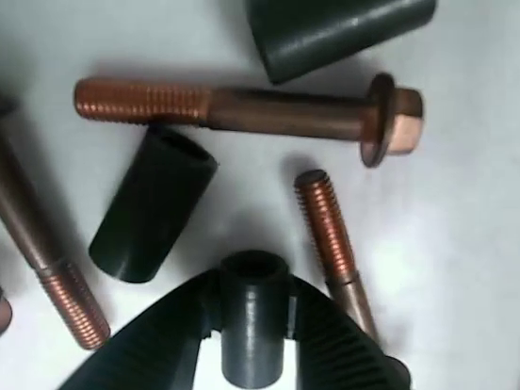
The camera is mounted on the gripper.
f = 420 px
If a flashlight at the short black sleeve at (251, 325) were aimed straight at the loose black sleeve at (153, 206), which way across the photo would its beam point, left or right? left
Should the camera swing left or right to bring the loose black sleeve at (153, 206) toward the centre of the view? left
